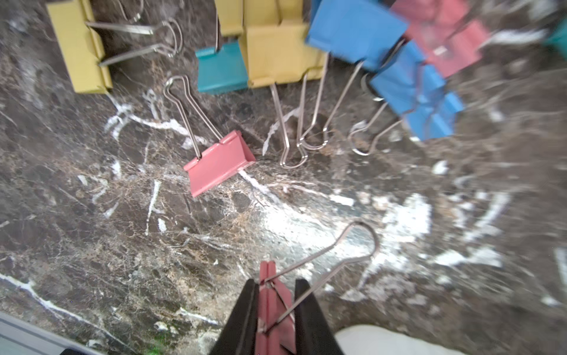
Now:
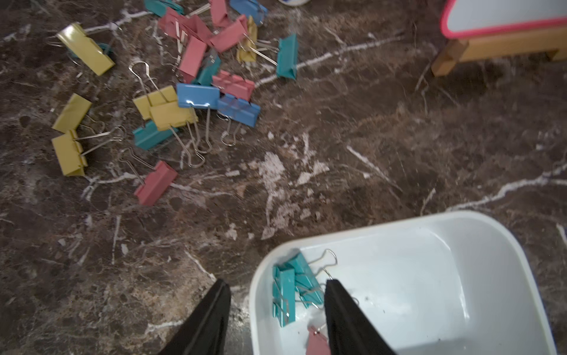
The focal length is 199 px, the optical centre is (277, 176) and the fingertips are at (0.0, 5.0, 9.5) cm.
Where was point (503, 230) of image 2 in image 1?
out of view
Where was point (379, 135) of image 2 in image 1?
out of view
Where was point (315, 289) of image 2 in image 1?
out of view
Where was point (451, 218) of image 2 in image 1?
out of view
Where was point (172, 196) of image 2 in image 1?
[238, 189]
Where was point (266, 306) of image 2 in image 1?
out of view
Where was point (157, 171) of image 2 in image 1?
[225, 146]
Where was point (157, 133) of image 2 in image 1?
[243, 82]
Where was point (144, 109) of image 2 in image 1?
[230, 18]
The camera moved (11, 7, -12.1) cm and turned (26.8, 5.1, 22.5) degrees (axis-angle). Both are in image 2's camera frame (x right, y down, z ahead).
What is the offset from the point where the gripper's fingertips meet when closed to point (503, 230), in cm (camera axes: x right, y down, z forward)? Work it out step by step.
In image 1: out of view, so can't triangulate
Depth ≈ 17.4 cm
Right of the camera ≈ 20.0 cm
Down from the camera ≈ 4.4 cm
Offset = (right, down, depth) - fingertips = (20.0, 4.4, 17.4) - (0.0, 5.0, 9.5) = (20.0, -0.6, 7.9) cm
Between the fingers? no
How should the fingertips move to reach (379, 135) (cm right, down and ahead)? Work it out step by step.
In image 1: out of view, so can't triangulate
Depth ≈ 25.9 cm
Right of the camera ≈ 13.4 cm
Down from the camera ≈ -5.0 cm
Offset = (right, down, depth) - fingertips = (13.4, -5.0, 25.9) - (0.0, 5.0, 9.5) = (13.4, -10.0, 16.4) cm
Between the fingers? no
